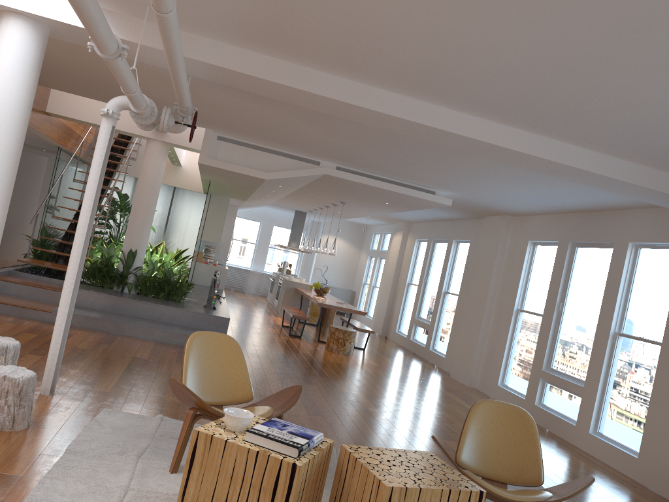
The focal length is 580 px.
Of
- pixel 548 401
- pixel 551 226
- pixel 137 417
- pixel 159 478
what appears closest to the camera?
pixel 159 478

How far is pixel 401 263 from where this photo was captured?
13579mm

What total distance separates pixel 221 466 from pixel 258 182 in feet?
18.8

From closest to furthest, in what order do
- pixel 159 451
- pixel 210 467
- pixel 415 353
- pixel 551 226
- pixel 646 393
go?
pixel 210 467 < pixel 159 451 < pixel 646 393 < pixel 551 226 < pixel 415 353

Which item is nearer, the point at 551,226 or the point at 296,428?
the point at 296,428

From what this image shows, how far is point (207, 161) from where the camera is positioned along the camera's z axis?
7269 millimetres

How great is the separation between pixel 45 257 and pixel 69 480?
6.56m

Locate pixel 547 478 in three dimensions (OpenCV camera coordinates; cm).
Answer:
(184, 196, 500)

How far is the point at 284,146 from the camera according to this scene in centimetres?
726

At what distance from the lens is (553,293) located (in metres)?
7.49

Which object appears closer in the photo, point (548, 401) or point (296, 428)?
point (296, 428)

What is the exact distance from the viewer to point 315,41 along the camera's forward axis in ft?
12.4

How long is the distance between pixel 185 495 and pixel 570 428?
5270 millimetres

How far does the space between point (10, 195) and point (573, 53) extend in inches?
151

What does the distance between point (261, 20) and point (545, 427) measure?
5.81 m

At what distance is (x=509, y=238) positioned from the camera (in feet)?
29.2

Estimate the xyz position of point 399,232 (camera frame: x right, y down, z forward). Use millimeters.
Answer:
(1552, -445, 13836)

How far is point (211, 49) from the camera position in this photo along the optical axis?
4.20 meters

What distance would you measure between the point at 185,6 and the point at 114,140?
925cm

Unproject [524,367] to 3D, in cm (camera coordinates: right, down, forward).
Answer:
(260, 158, 790)

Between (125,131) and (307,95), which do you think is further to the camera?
(125,131)

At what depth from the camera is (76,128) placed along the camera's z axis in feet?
31.6

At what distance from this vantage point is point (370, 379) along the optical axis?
25.4ft
